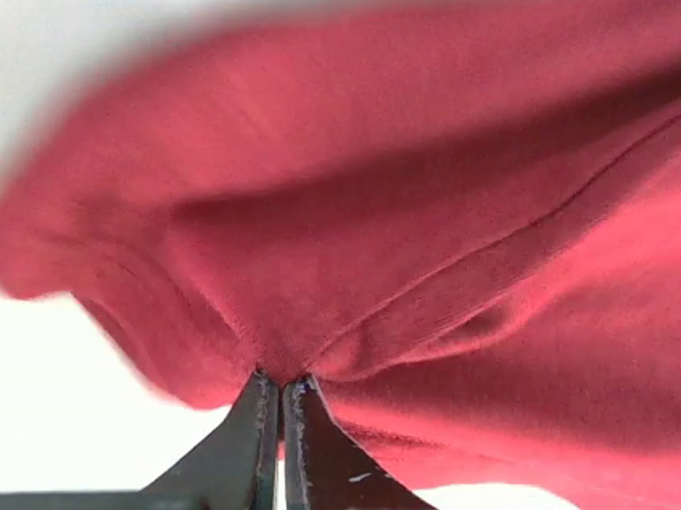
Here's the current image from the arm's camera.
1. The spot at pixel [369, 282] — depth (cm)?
15.5 centimeters
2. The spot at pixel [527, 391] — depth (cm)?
18.0 centimeters
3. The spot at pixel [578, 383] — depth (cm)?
18.0 centimeters
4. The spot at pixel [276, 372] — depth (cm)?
15.3 centimeters
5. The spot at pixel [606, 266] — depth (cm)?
16.6 centimeters
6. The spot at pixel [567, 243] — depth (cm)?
15.2 centimeters
